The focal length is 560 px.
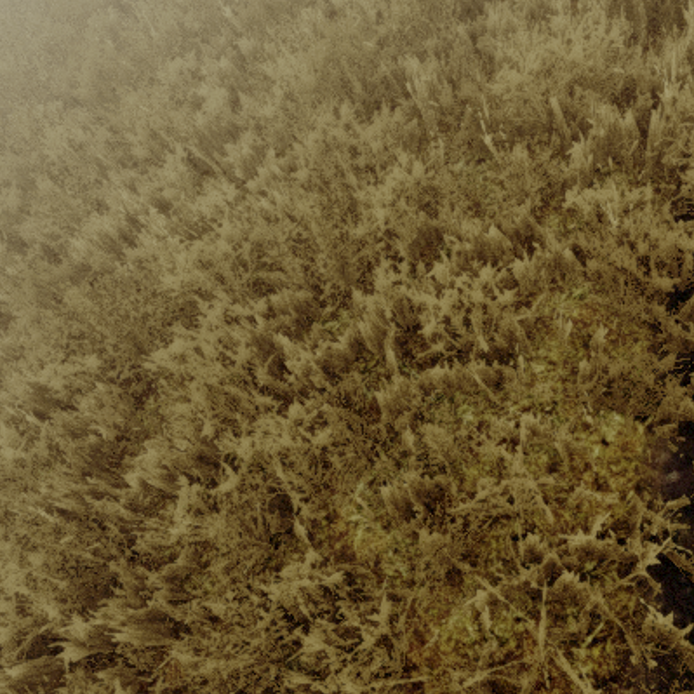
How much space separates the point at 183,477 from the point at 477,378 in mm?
1782

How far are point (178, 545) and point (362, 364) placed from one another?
1.60 meters

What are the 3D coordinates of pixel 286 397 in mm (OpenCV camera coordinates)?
(-379, 354, 3727)

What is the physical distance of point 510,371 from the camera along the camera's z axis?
9.57 feet

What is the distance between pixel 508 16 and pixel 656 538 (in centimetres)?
390

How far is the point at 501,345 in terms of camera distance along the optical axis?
124 inches

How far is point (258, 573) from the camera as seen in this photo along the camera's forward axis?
10.3 feet

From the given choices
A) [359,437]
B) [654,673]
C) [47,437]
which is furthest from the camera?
[47,437]

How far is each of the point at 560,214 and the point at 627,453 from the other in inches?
66.9

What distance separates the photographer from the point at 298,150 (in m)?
3.90

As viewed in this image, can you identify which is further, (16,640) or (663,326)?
(16,640)

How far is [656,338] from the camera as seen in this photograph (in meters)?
2.85

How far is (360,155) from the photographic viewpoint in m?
4.36

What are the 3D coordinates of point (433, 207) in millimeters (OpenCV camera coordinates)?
(627, -937, 3962)

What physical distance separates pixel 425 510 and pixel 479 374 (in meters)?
0.81

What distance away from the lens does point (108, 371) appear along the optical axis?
4.25m

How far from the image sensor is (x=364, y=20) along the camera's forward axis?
206 inches

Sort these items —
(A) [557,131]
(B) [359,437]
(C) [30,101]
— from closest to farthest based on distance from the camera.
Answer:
(B) [359,437], (A) [557,131], (C) [30,101]

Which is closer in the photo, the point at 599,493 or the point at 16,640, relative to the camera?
the point at 599,493

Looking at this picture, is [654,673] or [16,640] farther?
[16,640]

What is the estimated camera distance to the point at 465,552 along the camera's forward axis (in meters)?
2.68

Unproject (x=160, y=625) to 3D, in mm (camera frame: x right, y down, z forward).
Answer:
(-1042, 1593, 3138)

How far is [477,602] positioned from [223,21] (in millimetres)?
6083
